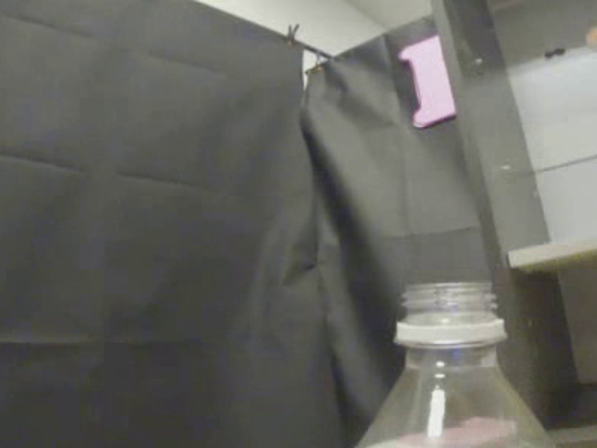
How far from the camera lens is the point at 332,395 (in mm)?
1189

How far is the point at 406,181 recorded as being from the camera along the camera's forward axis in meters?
1.30

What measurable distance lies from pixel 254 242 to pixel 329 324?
1.053 feet

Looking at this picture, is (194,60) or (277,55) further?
(277,55)

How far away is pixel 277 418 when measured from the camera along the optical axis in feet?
3.59

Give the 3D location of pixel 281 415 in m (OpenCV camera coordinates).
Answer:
(-0.065, 0.515, 1.103)

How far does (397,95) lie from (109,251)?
3.189 feet

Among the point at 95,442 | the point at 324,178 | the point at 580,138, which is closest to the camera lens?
the point at 580,138

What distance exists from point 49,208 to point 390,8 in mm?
2932

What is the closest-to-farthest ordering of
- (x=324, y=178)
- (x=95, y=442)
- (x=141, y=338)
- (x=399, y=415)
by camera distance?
(x=399, y=415), (x=95, y=442), (x=141, y=338), (x=324, y=178)

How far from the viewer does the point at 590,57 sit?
2.268ft

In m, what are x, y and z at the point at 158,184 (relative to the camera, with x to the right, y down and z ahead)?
(-0.359, -0.111, 1.198)

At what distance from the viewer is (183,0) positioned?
1.43 meters

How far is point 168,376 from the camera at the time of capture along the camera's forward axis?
1035 millimetres

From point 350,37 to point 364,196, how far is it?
188.5cm

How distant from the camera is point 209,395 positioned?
3.511 ft

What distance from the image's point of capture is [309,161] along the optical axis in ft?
5.12

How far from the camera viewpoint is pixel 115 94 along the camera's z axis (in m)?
1.19

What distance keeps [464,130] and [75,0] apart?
1.23 metres

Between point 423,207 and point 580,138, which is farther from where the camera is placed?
point 423,207

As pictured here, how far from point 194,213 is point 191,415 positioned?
0.55 meters

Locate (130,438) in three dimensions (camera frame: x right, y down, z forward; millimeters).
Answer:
(-395, 498, 922)
